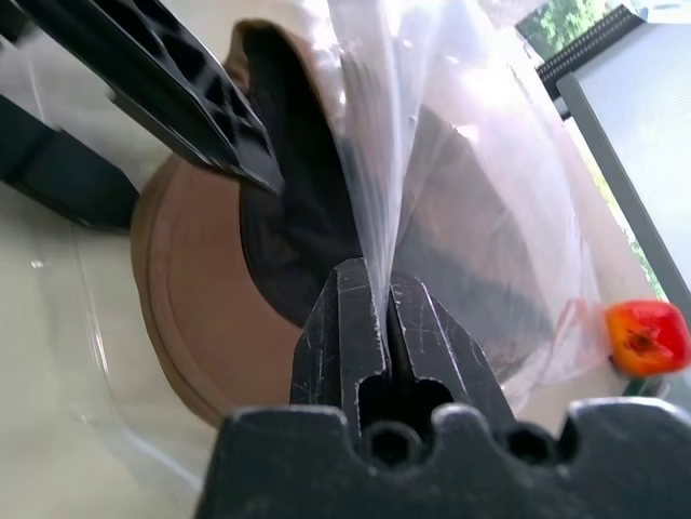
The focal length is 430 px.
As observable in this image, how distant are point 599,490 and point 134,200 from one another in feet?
0.546

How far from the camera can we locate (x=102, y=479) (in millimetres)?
128

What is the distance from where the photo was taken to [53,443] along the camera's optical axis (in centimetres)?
12.5

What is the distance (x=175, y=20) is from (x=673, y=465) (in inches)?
5.02

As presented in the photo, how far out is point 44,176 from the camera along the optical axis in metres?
0.148

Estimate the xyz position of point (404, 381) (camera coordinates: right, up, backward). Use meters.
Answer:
(0.010, -0.018, -0.064)

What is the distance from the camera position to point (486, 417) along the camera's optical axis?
2.47 inches

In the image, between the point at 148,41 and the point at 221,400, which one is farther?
the point at 221,400

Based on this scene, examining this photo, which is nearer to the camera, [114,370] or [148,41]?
[148,41]

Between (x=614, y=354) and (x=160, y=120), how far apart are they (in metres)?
0.362

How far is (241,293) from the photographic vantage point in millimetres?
169

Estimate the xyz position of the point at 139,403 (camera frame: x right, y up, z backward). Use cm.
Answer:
(-6.6, -4.8, -14.1)

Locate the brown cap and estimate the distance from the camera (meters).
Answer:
(177, 314), 0.149 meters

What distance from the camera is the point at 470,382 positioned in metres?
0.063

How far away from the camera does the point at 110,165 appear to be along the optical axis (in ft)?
0.537

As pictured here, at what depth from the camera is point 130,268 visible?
6.15 inches

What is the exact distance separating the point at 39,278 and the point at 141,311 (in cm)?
3.4

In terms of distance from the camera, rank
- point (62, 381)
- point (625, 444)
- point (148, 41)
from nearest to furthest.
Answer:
point (625, 444)
point (148, 41)
point (62, 381)
